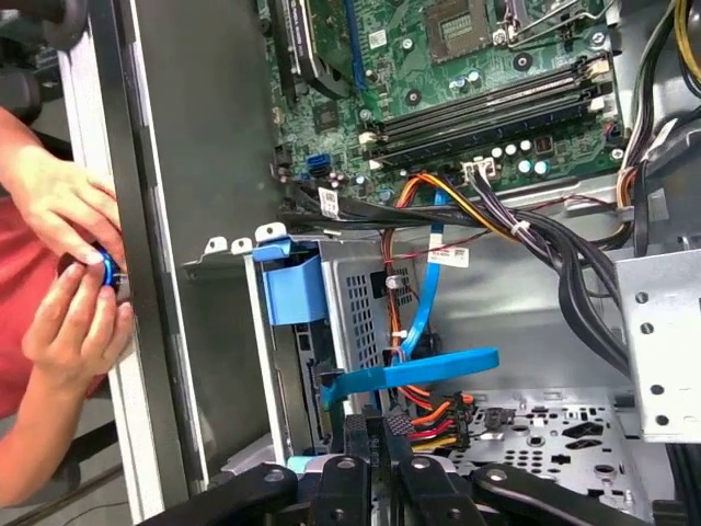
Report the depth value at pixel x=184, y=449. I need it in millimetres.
220 millimetres
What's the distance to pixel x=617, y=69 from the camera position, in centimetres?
26.8 centimetres
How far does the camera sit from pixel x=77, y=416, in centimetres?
54.8 centimetres
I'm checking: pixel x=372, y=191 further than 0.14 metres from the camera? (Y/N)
Y
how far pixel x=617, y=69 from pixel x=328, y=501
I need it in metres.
0.301 metres
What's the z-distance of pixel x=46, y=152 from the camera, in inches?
20.1 inches
